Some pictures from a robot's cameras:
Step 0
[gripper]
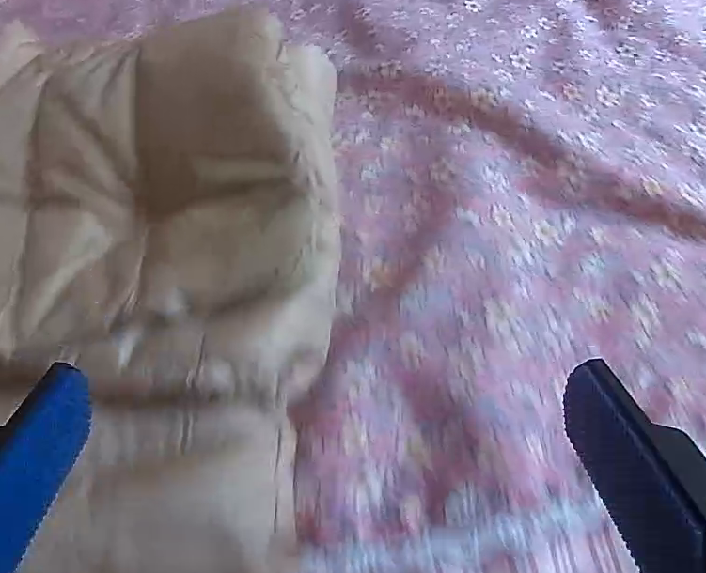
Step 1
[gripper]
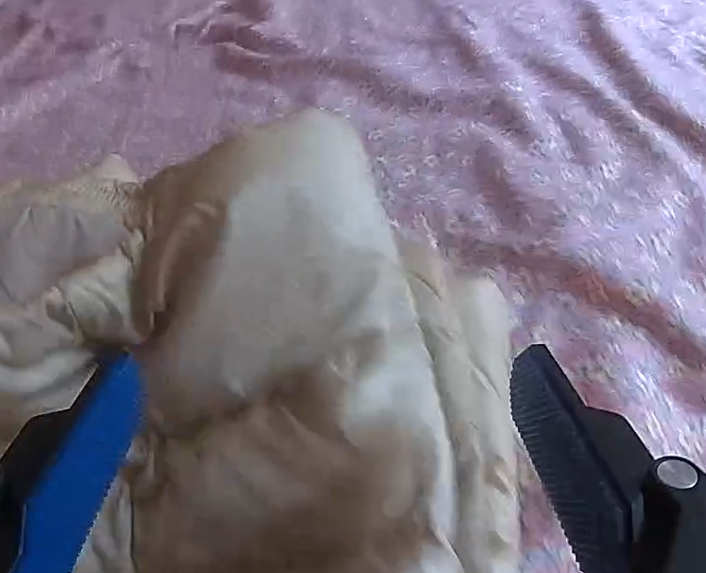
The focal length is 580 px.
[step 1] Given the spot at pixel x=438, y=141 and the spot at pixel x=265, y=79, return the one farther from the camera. The spot at pixel x=265, y=79, it's more distant.
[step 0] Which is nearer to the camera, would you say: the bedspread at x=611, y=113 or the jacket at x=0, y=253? It's the jacket.
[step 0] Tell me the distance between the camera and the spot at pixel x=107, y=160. Maybe 17.7 cm.
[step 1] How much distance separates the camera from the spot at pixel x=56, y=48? Around 60.5 cm.
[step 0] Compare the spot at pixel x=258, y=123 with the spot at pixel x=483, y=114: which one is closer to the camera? I'd say the spot at pixel x=258, y=123.
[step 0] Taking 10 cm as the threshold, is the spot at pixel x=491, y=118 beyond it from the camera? yep
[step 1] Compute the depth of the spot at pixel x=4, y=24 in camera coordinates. Its depth is about 75.9 cm.
